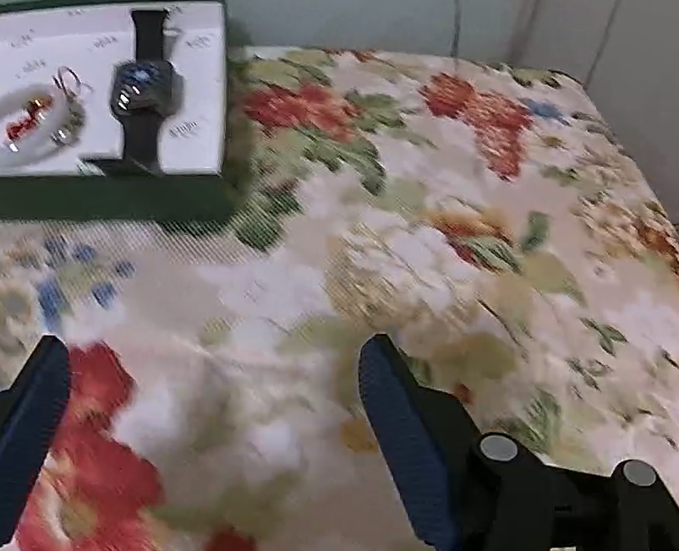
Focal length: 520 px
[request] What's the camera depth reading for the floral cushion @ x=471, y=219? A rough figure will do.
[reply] Approximately 280 millimeters.
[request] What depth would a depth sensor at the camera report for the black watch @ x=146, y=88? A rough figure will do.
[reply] Approximately 276 millimeters.
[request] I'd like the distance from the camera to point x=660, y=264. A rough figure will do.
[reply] Approximately 288 millimeters.
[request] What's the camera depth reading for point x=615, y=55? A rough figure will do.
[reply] Approximately 498 millimeters.
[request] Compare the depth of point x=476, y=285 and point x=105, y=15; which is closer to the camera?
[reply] Point x=476, y=285.
